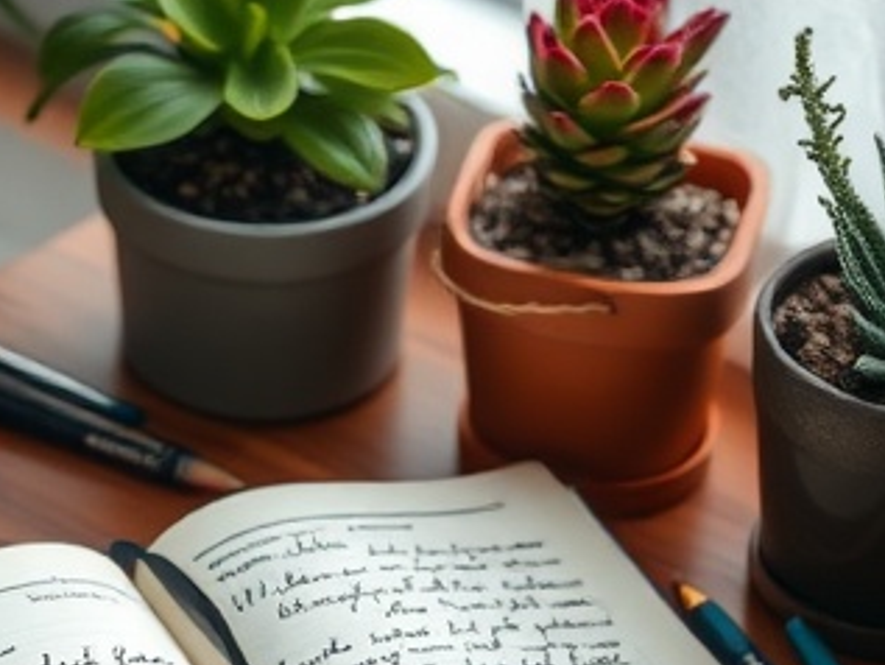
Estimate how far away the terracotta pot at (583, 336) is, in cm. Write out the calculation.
Endpoints: (506, 122), (506, 464)
True size ~ 14.7 cm
Size in the image = 464 - 122 = 342 px
Focal length ~ 2750 px
Distance = focal length * true size / size in the image = 2750 * 14.7 / 342 = 118.2 cm
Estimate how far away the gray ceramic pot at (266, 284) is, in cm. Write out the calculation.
Endpoints: (95, 179), (433, 179)
True size ~ 15.0 cm
Size in the image = 433 - 95 = 338 px
Distance = focal length * true size / size in the image = 2750 * 15.0 / 338 = 122.0 cm
